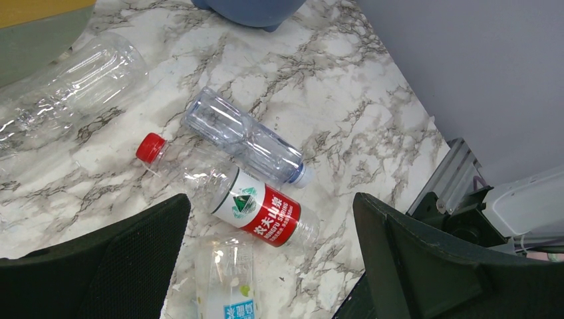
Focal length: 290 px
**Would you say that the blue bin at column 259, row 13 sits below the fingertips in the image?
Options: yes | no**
no

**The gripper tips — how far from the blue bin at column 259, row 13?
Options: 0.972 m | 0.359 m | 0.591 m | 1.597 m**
0.359 m

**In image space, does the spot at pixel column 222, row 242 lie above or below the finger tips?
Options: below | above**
below

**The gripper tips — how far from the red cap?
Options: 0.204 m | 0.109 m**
0.204 m

